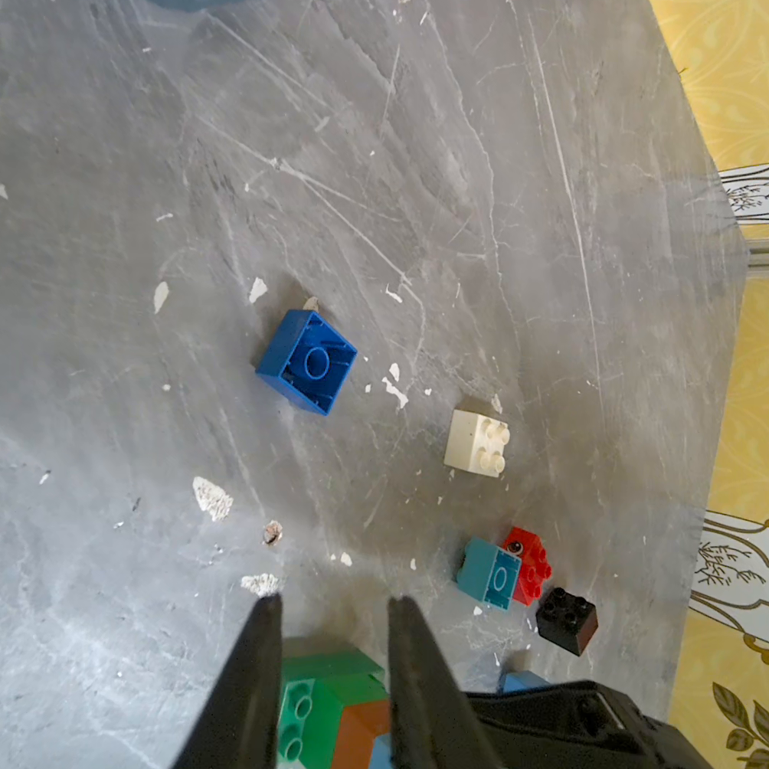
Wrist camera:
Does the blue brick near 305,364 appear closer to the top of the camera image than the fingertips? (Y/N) Y.
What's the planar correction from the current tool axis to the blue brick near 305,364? 0.4 in left, 0.9 in down.
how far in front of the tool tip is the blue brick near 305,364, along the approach 5.3 in forward.
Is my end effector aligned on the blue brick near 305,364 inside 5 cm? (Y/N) Y
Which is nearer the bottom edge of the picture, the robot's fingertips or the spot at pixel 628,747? The spot at pixel 628,747.
